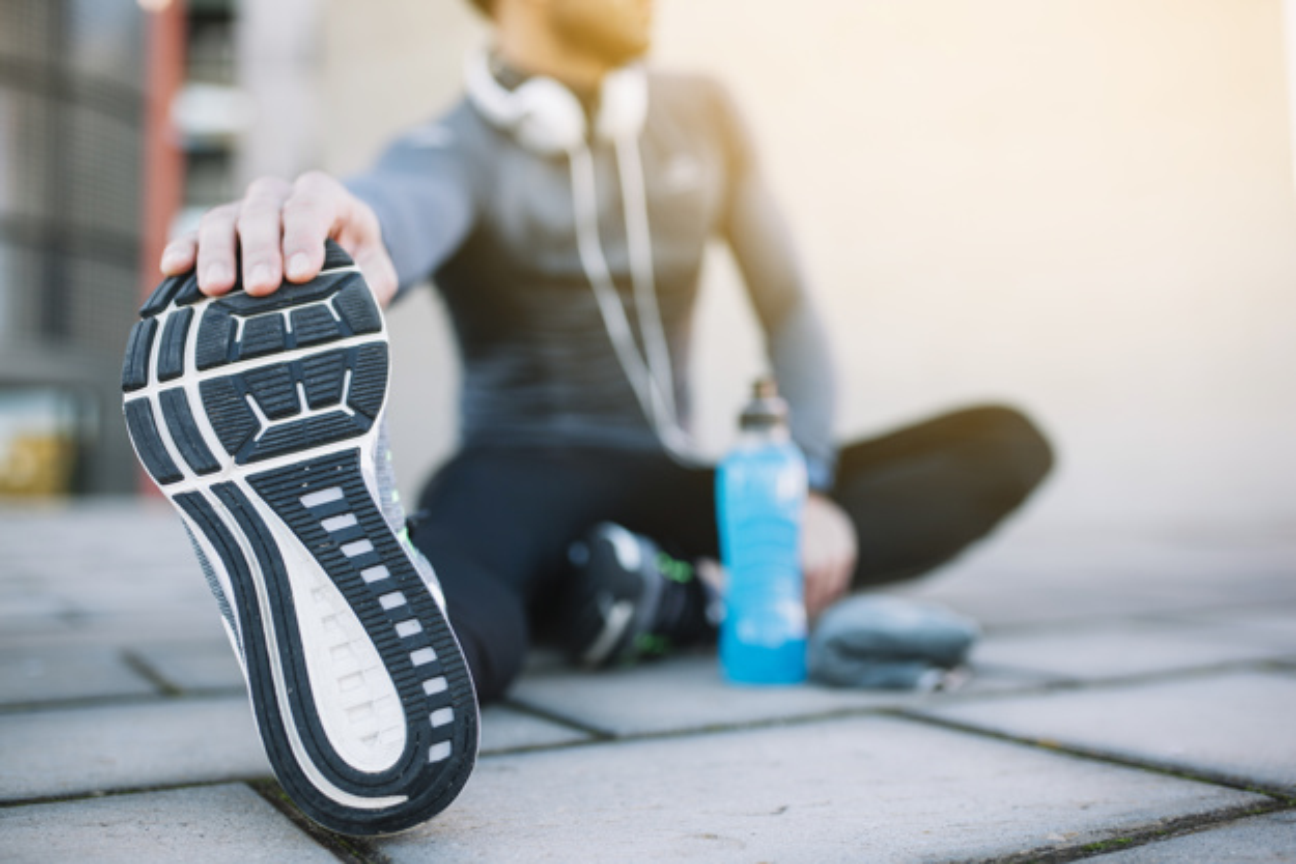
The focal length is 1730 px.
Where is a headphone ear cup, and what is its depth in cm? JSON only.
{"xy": [548, 117], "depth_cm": 141.9}
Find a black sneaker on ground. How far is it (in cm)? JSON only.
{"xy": [305, 541], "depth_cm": 95.5}
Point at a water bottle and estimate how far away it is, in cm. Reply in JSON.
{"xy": [762, 548], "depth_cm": 132.3}
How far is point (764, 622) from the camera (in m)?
1.327
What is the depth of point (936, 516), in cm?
155.6
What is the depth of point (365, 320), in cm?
96.4
